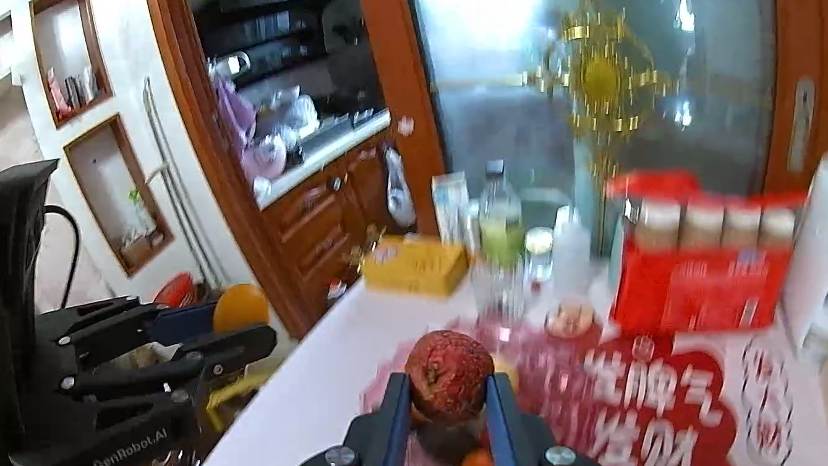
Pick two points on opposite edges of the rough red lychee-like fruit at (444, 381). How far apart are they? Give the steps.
Real size ≈ 2.9 cm
Edges: (433, 421), (459, 333)
Size in the image = √((459 − 433)² + (421 − 333)²) = 92 px
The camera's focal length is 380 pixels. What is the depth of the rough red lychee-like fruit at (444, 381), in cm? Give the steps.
Distance from the camera = focal length × real size / size in the image = 380 × 2.9 / 92 = 12.0 cm
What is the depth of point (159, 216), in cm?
124.7
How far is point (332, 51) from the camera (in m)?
1.928
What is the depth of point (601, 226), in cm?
65.9
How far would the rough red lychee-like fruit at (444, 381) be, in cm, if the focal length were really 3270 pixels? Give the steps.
Distance from the camera = focal length × real size / size in the image = 3270 × 2.9 / 92 = 103.1 cm
